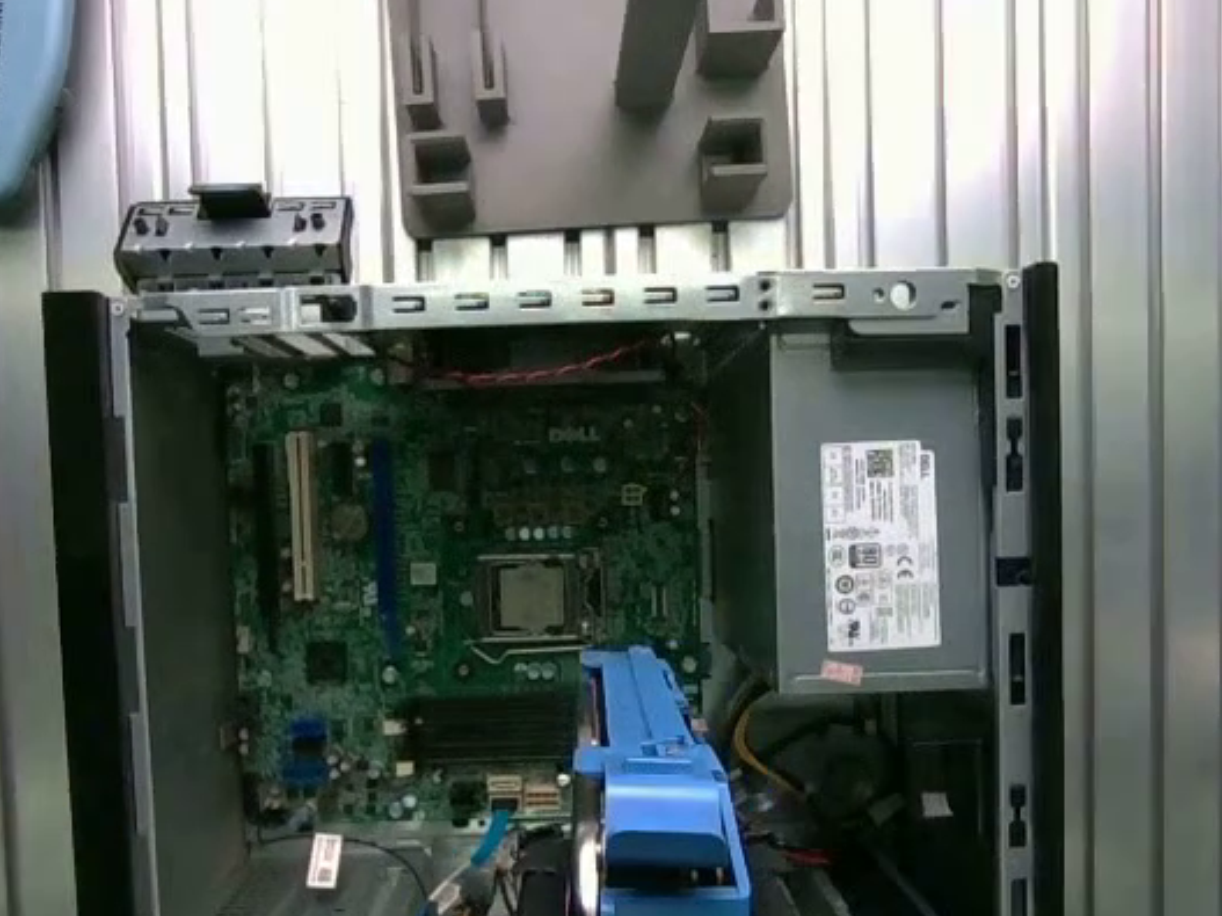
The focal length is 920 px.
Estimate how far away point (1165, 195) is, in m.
0.496
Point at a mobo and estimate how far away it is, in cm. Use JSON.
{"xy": [469, 587], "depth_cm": 47.7}
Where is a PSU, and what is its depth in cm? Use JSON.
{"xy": [882, 539], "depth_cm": 34.0}
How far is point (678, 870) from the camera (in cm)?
13.3
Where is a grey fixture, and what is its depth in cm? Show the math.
Pixel: (585, 100)
Edge pixels: (397, 99), (784, 85)
Span in the image = sqrt((784 - 397)^2 + (99 - 85)^2) = 387 px
True span: about 20.3 cm
Depth = focal length * true span / span in the image = 920 * 20.3 / 387 = 48.3 cm
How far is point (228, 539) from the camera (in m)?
0.472
